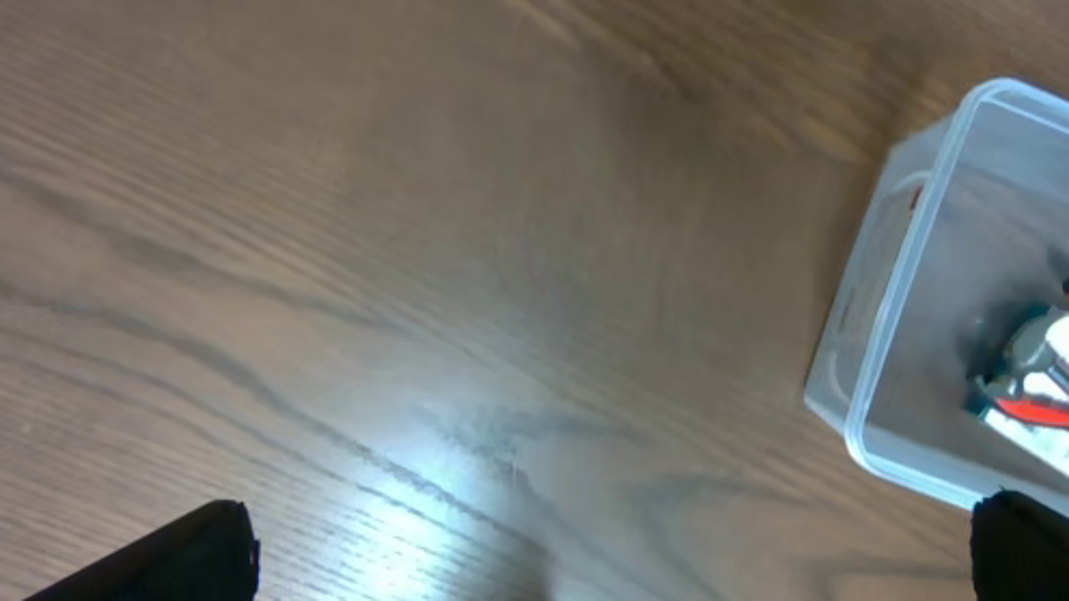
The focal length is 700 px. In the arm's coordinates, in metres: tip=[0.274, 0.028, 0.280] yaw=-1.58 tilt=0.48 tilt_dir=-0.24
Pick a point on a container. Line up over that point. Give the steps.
Container: at (1031, 192)
Spot straight below the gripper: (571, 351)
Gap right in the picture ≈ 0.268 m
Gap up in the picture ≈ 0.093 m
Picture right, in the arm's axes = (cos(yaw), sin(yaw)) = (cos(-1.58), sin(-1.58)) = (-0.009, -1.000)
Picture up, in the arm's axes = (-sin(yaw), cos(yaw)) = (1.000, -0.009)
Move = gap right × picture right + gap up × picture up = 0.268 × (-0.009, -1.000) + 0.093 × (1.000, -0.009) = (0.091, -0.269) m
Goal = tip + move = (0.274, 0.028) + (0.091, -0.269) = (0.365, -0.241) m
Length of the move = √(0.091² + (-0.269)²) = 0.284 m
Lined up before the move (within 0.02 m)? 0.284 ≥ 0.02, so no
